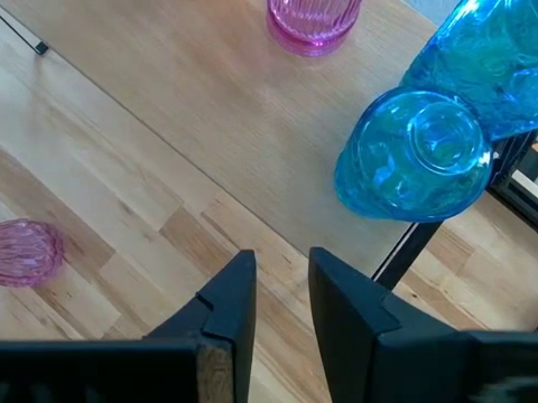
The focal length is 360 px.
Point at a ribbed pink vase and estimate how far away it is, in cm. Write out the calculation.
Position in the image: (309, 22)
Endpoints: (269, 28), (350, 28)
Apparent size = 350 − 269 = 81 px
Physical size ≈ 5.6 cm
Depth = focal length × physical size / apparent size = 360 × 5.6 / 81 = 24.9 cm
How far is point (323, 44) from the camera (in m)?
0.254
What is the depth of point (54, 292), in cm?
38.1
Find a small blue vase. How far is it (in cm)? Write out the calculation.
Position in the image: (414, 167)
Endpoints: (407, 221), (421, 89)
Apparent size = √((421 − 407)² + (221 − 89)²) = 133 px
Physical size ≈ 6.2 cm
Depth = focal length × physical size / apparent size = 360 × 6.2 / 133 = 16.8 cm
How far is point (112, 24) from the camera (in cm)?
26.6
